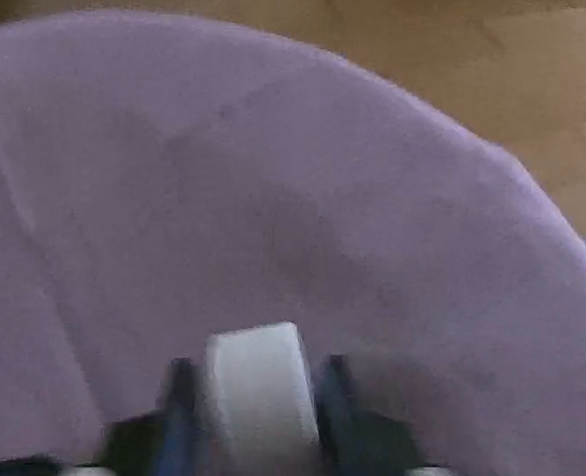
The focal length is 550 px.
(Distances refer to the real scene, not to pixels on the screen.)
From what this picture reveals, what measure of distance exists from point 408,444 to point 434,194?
0.084 meters

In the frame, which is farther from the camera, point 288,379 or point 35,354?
point 35,354

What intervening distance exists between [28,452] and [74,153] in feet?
0.356

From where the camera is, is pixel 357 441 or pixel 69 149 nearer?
pixel 357 441

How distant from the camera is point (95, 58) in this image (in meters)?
0.219

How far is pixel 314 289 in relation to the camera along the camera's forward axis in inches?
5.74

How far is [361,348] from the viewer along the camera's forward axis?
0.440ft

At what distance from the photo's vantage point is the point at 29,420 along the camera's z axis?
13.4 centimetres

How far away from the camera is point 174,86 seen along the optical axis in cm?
20.0

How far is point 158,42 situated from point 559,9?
1.333m

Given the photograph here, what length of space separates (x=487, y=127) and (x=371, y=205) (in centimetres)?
91.4

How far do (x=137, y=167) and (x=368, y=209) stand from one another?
79mm

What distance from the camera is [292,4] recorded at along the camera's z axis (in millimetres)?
1293

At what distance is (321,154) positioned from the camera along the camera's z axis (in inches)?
6.73

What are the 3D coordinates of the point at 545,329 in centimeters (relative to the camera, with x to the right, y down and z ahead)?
(6.5, 2.3, 12.8)

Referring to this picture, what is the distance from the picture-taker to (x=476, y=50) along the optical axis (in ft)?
3.663

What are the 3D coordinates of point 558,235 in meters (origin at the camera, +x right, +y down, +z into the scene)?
(0.076, -0.001, 0.144)

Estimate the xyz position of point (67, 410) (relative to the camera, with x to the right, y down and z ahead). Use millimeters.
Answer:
(-61, 47, 135)

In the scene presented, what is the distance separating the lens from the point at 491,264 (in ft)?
0.462

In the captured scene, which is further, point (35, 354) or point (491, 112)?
point (491, 112)

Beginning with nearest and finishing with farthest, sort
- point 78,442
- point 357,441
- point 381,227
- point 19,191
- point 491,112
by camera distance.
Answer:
point 357,441, point 78,442, point 381,227, point 19,191, point 491,112

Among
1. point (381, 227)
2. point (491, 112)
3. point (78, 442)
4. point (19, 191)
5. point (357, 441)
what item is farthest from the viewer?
point (491, 112)

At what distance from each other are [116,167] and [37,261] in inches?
1.67
